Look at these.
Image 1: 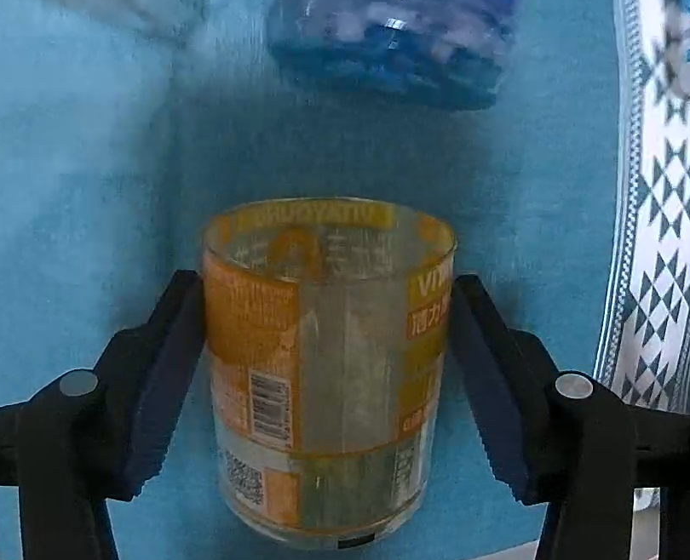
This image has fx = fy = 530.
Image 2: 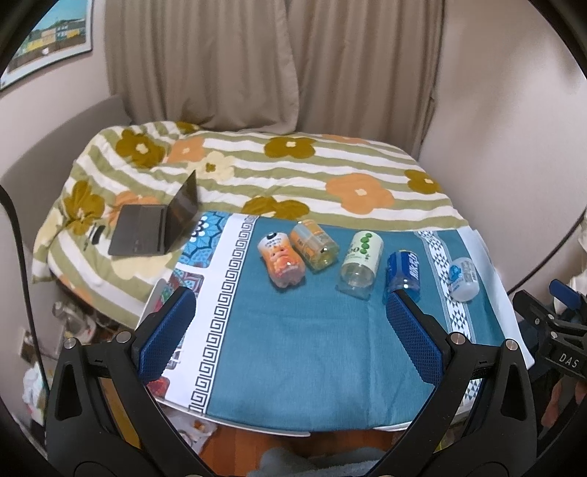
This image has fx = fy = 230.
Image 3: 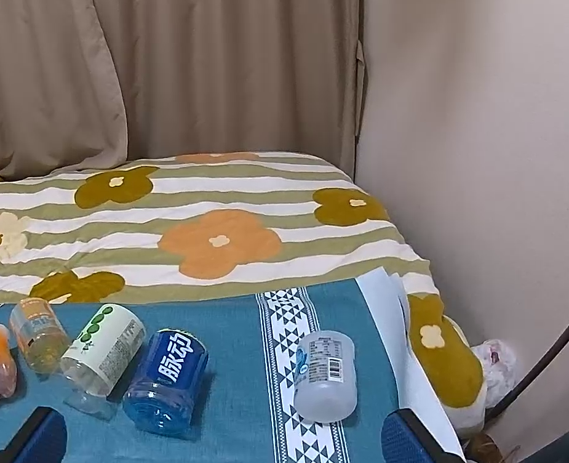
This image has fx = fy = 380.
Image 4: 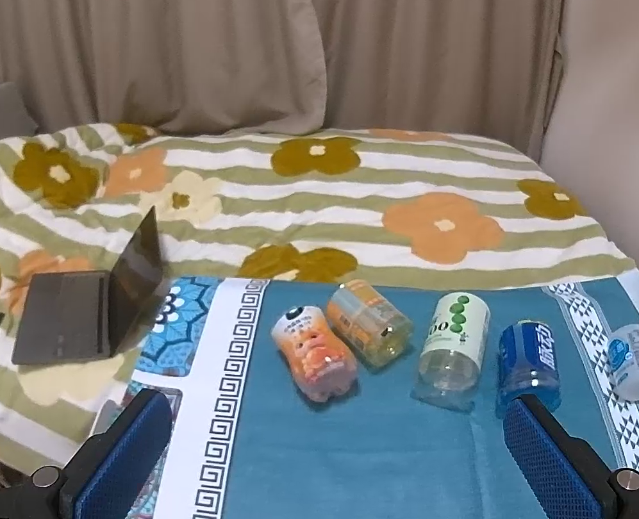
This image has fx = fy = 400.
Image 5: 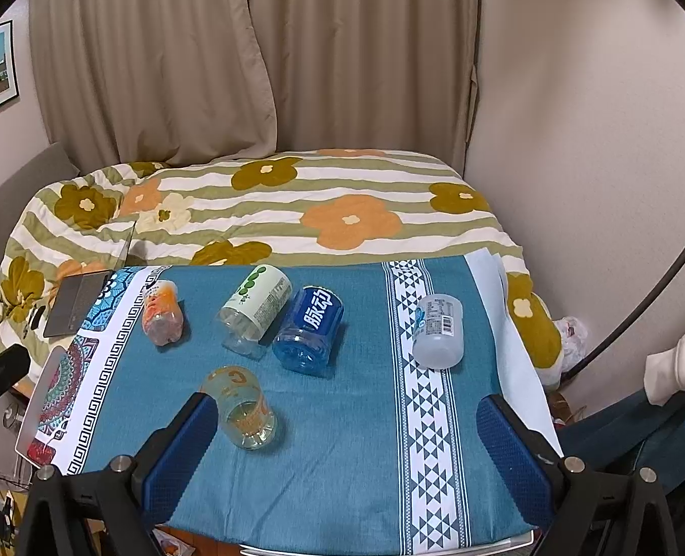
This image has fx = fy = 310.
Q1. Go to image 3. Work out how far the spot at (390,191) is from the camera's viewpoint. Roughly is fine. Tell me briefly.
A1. Approximately 131 cm.

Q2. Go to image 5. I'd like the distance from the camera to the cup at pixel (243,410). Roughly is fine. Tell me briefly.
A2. Around 25 cm.

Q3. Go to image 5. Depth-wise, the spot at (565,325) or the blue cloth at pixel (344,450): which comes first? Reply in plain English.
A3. The blue cloth at pixel (344,450), by the look of it.

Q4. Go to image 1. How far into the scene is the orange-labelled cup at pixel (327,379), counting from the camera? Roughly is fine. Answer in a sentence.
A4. That's 10 cm.

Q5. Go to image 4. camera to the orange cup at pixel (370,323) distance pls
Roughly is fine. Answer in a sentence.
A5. It's roughly 38 cm from the lens.

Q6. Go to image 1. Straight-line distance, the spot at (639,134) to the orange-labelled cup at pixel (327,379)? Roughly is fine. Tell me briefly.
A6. About 17 cm, straight-line.

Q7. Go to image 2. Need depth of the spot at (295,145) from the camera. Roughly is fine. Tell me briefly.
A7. About 113 cm from the camera.

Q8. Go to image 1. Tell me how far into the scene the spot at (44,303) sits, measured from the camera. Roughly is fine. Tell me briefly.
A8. 16 cm, roughly.

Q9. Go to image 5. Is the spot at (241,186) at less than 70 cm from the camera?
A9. no

